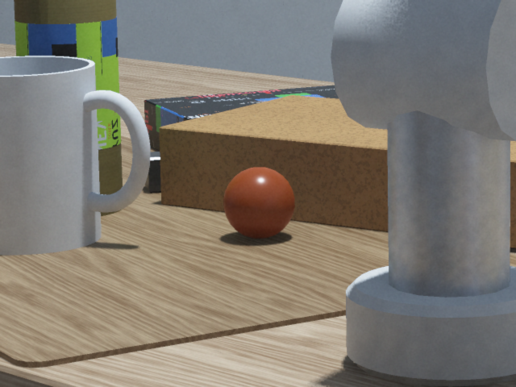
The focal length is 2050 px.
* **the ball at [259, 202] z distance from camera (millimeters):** 1123
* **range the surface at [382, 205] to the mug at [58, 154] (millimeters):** 184
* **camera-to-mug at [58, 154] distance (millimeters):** 1114
